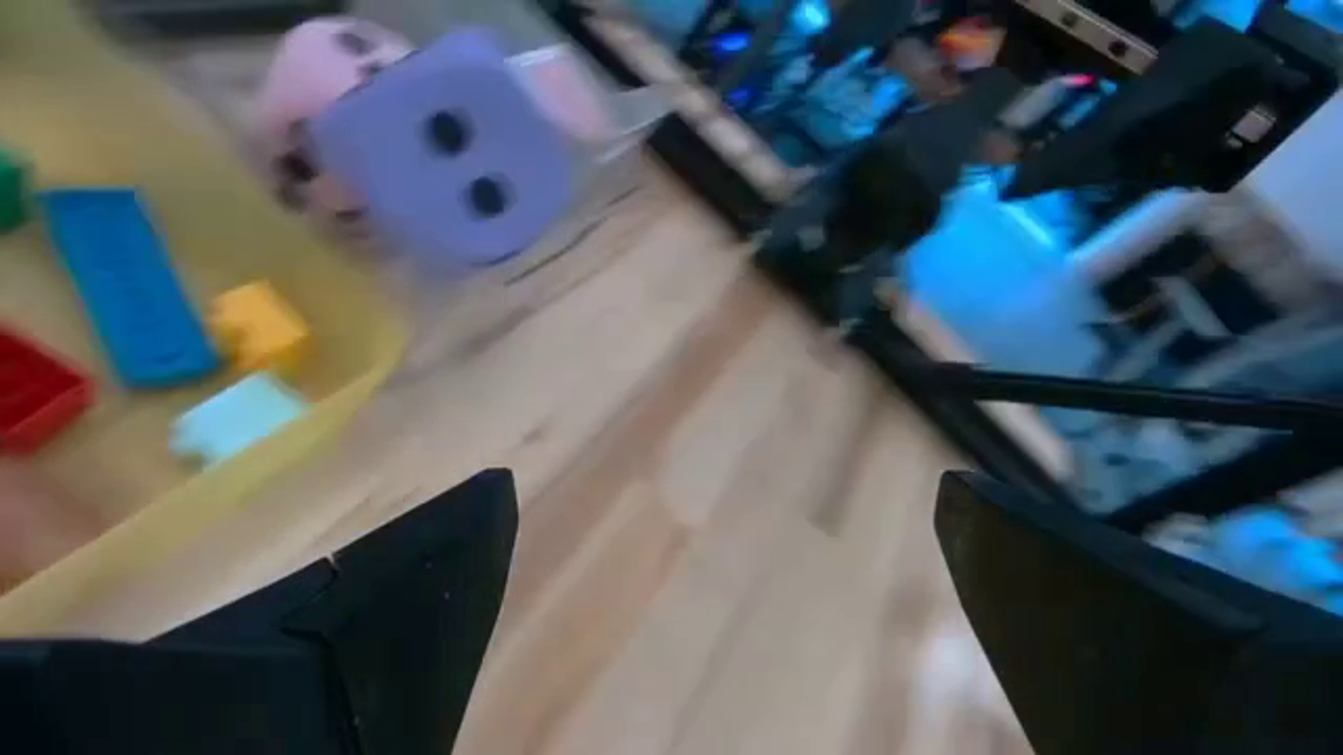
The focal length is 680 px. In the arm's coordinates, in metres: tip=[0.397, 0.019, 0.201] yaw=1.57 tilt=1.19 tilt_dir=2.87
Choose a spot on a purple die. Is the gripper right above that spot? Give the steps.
Purple die: at (441, 143)
Going straight down, the gripper lands: below the image
Offset right in the image ≈ -0.065 m
Offset up in the image ≈ 0.177 m
Image right, in the arm's axes = (cos(yaw), sin(yaw)) = (cos(1.57), sin(1.57)) = (0.001, 1.000)
Image up, in the arm's axes = (-sin(yaw), cos(yaw)) = (-1.000, 0.001)
Move = offset right × image right + offset up × image up = -0.065 × (0.001, 1.000) + 0.177 × (-1.000, 0.001) = (-0.177, -0.065) m
New position = tip + move = (0.397, 0.019) + (-0.177, -0.065) = (0.220, -0.046) m
Length of the move = √((-0.177)² + (-0.065)²) = 0.189 m
Lined up (within 0.02 m)? 0.189 ≥ 0.02, so no
